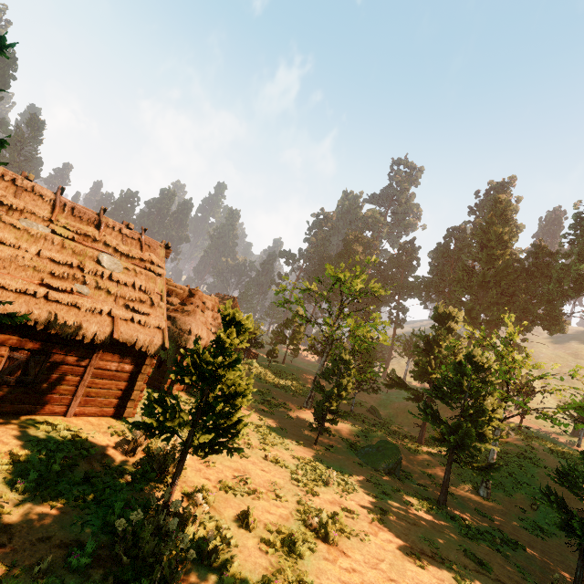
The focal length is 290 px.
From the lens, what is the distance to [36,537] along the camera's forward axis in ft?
20.6

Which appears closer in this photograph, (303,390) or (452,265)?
(303,390)

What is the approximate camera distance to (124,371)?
39.8 feet

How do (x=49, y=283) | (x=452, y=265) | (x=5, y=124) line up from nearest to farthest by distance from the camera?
(x=49, y=283)
(x=452, y=265)
(x=5, y=124)

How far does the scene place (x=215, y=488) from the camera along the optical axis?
1040 cm

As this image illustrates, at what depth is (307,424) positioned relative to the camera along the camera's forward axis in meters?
22.4

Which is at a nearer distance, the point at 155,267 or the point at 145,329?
the point at 145,329

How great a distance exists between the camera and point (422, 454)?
23.0 metres

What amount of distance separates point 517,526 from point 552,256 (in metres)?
38.4

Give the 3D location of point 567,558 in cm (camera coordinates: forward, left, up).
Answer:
(1466, -1381, -1340)

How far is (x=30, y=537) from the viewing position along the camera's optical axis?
245 inches

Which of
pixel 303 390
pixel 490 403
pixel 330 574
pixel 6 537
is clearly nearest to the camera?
pixel 6 537

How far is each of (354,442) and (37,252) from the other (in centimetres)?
2193

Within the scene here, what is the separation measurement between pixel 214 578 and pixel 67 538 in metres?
3.43

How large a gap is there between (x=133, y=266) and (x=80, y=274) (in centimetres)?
239

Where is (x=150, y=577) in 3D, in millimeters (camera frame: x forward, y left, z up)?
(6039, 2935, -5898)

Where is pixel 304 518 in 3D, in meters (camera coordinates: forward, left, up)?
(10.34, -0.44, -8.03)

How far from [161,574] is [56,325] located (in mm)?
8075

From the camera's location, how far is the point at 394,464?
1819cm

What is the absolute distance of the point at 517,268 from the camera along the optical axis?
146ft

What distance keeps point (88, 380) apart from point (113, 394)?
1200mm

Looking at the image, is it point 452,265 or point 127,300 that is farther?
point 452,265

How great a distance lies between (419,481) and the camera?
18.4 meters
